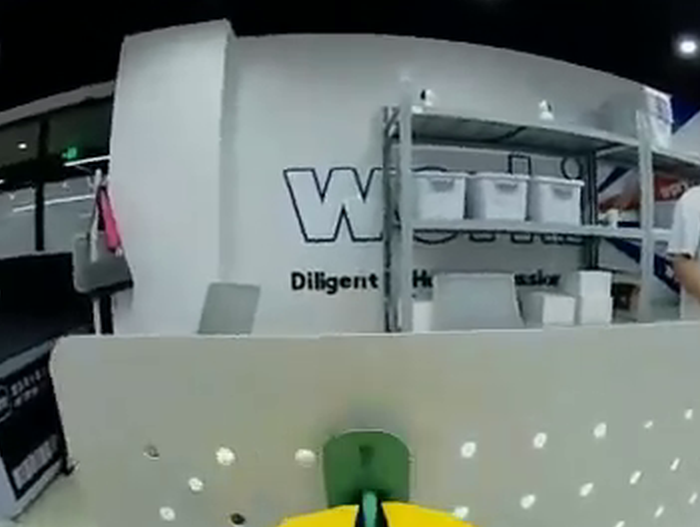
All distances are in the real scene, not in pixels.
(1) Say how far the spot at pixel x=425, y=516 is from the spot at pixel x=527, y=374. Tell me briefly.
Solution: 0.2 feet
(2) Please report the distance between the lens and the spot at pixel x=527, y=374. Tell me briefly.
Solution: Roughly 0.4 feet.
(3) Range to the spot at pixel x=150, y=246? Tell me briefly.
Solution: Estimated at 7.2 feet.
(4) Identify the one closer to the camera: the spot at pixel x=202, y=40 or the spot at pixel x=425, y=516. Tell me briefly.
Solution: Closer: the spot at pixel x=425, y=516
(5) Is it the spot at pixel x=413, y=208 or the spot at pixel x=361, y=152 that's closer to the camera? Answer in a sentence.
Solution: The spot at pixel x=413, y=208 sits closer.
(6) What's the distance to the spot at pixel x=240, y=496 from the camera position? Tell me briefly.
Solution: About 0.4 feet from the camera.
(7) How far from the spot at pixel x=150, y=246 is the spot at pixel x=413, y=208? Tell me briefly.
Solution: Estimated: 4.7 feet.
